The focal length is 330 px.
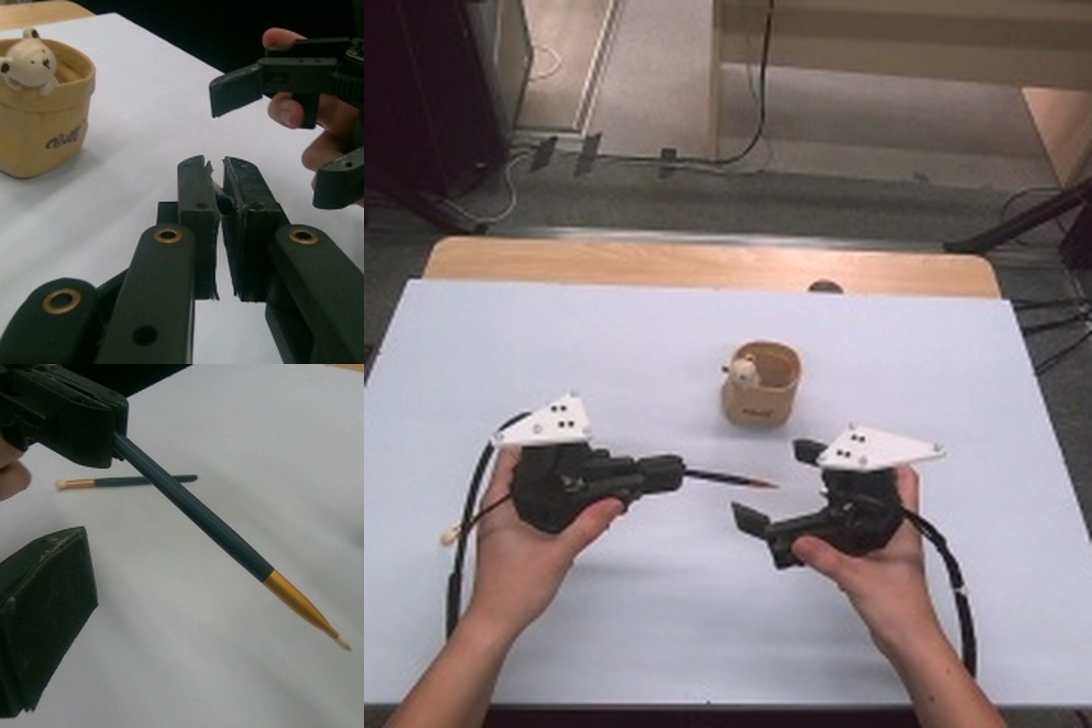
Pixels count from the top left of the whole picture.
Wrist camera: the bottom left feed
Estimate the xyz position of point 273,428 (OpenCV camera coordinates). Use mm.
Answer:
(97, -125, 339)

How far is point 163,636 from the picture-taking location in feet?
0.71

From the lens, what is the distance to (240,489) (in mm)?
289

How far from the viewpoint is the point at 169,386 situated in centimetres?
48.6

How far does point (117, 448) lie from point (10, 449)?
0.285 ft

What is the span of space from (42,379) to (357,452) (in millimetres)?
255

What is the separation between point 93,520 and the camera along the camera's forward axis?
321 mm

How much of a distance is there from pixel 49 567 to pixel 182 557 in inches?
7.45

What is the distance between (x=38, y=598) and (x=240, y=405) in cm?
38.4

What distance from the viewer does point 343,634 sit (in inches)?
6.98

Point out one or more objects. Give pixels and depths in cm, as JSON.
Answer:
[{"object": "dark brush", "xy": [217, 529], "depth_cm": 12.1}]

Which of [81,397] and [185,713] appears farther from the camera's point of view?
[185,713]

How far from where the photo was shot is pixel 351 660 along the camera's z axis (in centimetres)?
16.7

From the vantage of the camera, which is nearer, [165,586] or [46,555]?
[46,555]

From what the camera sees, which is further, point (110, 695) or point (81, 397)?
point (110, 695)

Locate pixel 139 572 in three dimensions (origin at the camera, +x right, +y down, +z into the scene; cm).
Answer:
(-3.0, 2.0, 26.0)

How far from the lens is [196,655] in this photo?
200 millimetres

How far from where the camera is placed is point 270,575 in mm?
120
